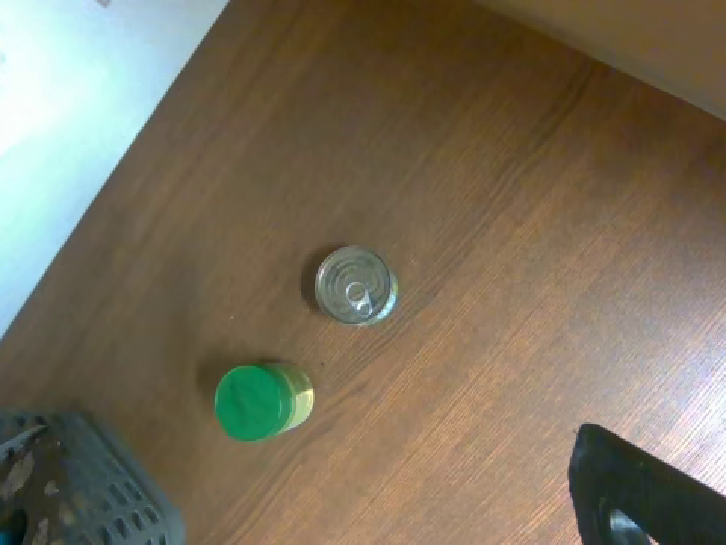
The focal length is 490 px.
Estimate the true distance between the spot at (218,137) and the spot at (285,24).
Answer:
15.1 cm.
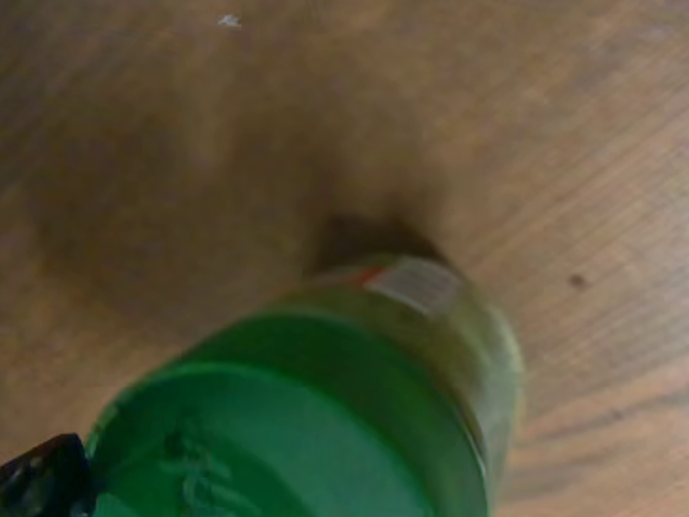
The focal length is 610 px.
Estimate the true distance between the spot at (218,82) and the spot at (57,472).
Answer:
11.2 cm.
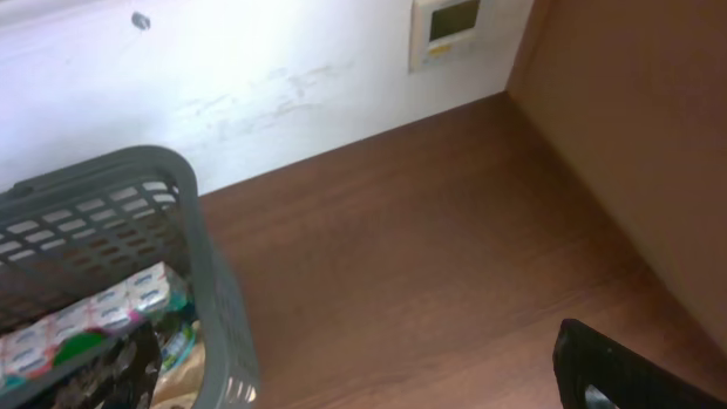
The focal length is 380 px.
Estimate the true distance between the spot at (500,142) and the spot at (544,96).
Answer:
11.4 cm.
